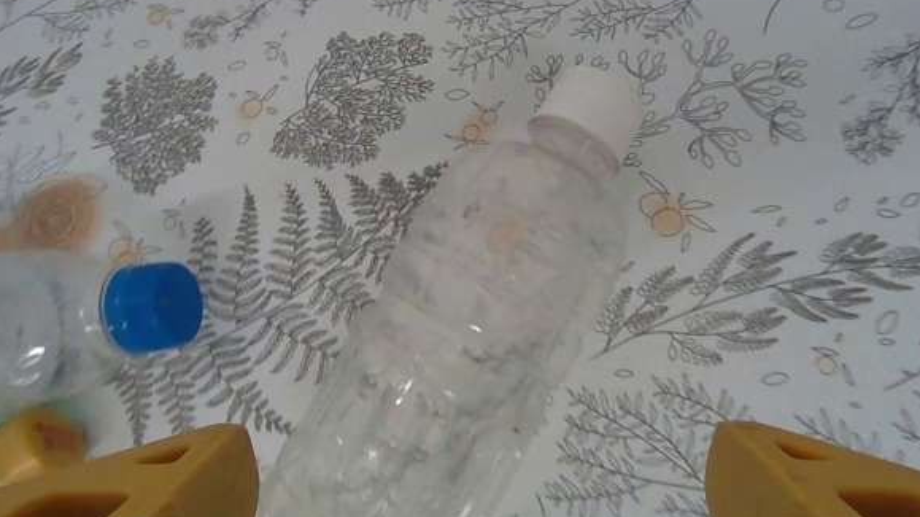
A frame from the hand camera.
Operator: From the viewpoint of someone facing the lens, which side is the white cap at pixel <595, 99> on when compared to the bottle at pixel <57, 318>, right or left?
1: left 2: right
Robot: 1
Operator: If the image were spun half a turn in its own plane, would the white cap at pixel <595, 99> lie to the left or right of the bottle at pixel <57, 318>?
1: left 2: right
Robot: 1
